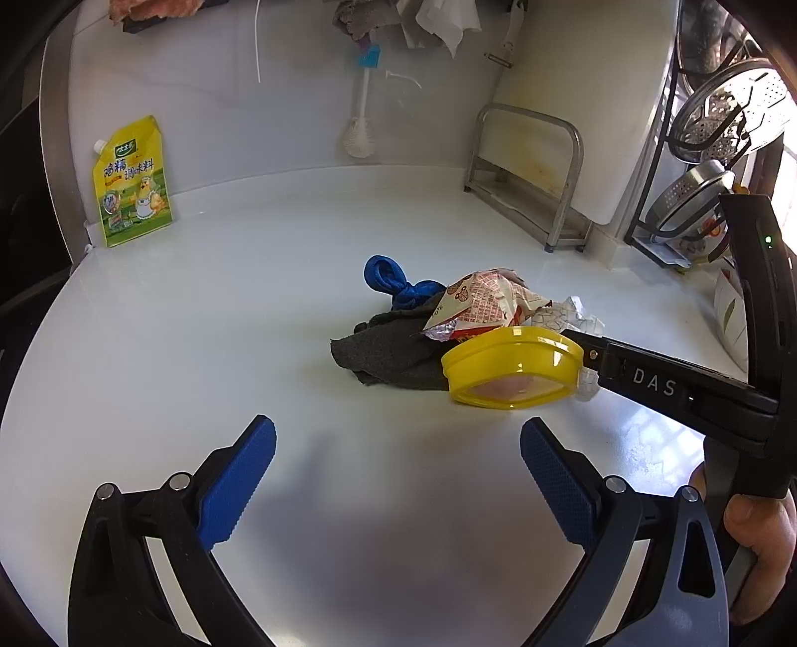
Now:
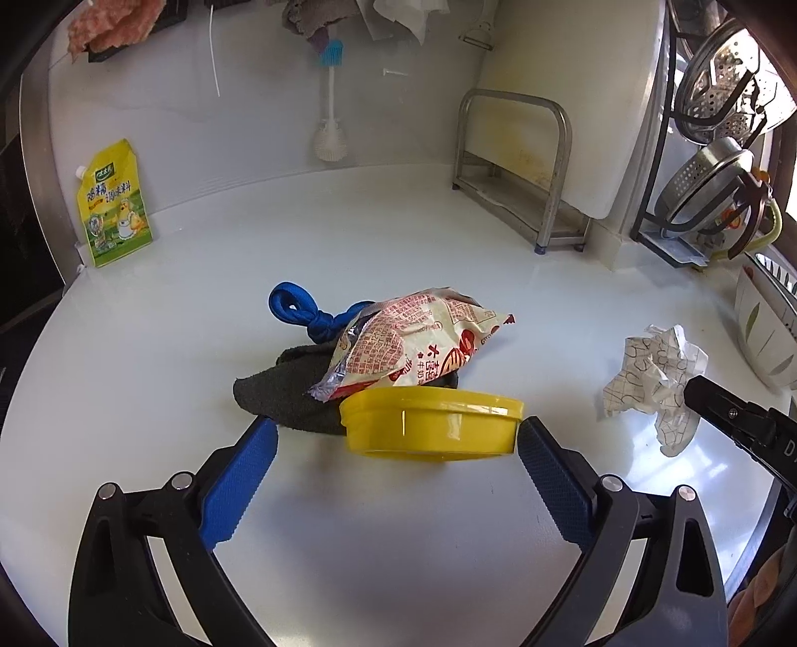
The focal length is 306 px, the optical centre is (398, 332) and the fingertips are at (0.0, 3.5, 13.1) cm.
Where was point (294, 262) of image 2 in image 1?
[327, 249]
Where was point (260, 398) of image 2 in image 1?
[364, 354]
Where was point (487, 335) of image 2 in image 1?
[532, 313]
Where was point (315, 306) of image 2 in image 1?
[404, 277]
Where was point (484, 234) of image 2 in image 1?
[497, 232]
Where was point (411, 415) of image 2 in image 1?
[528, 348]
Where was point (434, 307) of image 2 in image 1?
[501, 283]
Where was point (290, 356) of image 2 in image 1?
[383, 320]
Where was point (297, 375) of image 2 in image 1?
[397, 333]
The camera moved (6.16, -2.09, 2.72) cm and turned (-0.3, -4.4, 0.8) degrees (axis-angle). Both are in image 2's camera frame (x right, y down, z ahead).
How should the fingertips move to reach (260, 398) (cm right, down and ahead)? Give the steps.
Match in image 1: (364, 354)
Lens distortion: too large to triangulate
Estimated depth ≈ 13.8 cm
Right of the camera ≈ -6.8 cm
Down from the camera ≈ 3.3 cm
Offset = (right, down, depth) - fingertips = (-6.8, 3.3, 13.8) - (0.0, 3.5, 13.1) = (-6.8, -0.2, 0.7) cm
Between the fingers? no
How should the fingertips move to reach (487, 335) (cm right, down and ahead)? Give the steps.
Match in image 1: (532, 313)
Lens distortion: too large to triangulate
Estimated depth ≈ 16.8 cm
Right of the camera = (x - centre x) * depth / focal length = (487 - 398) * 16.8 / 306 = 4.9 cm
Down from the camera = (y - centre y) * depth / focal length = (335 - 332) * 16.8 / 306 = 0.2 cm
Offset = (right, down, depth) - fingertips = (4.9, 0.2, 16.8) - (0.0, 3.5, 13.1) = (4.9, -3.3, 3.7) cm
Between the fingers? no
